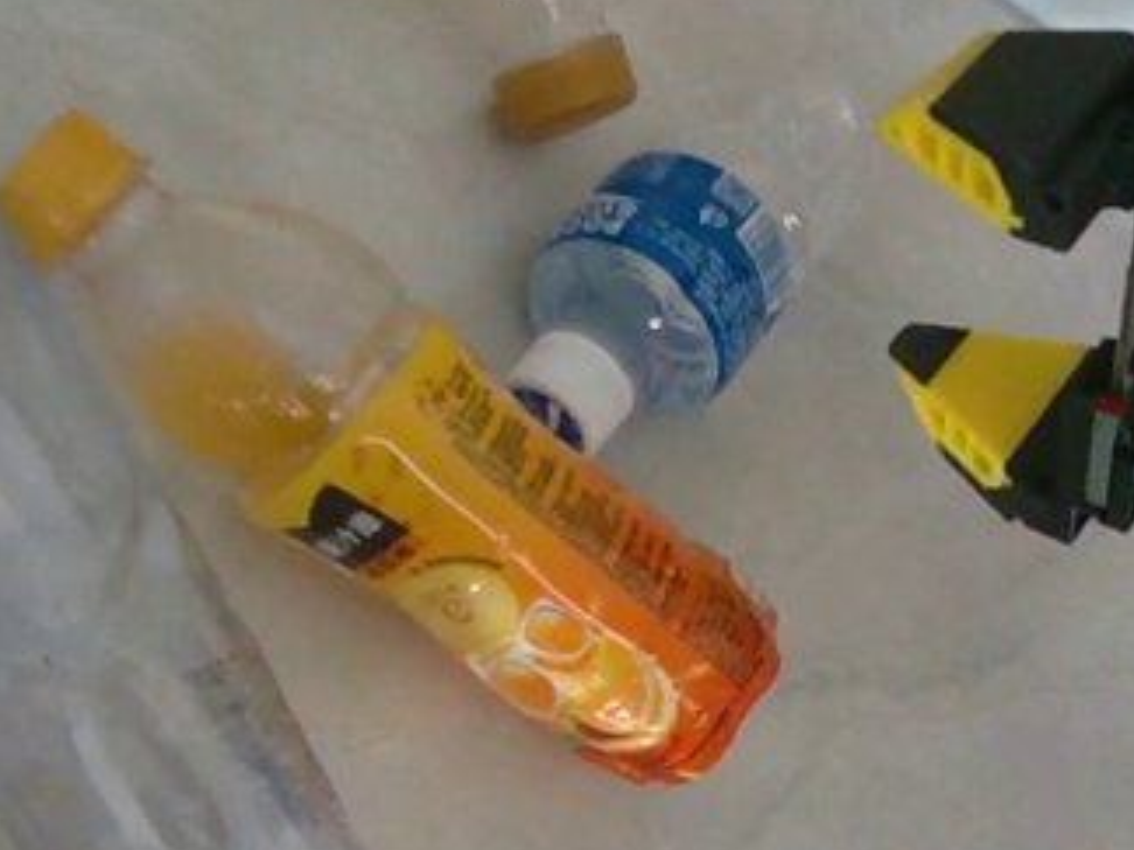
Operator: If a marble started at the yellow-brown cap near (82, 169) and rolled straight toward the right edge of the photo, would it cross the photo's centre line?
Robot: yes
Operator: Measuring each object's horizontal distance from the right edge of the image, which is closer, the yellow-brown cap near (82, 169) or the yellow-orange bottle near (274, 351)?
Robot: the yellow-orange bottle
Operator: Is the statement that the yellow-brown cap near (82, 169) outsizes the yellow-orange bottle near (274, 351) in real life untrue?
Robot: yes
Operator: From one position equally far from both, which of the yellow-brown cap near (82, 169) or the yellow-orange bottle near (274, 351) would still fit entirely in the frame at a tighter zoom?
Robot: the yellow-brown cap
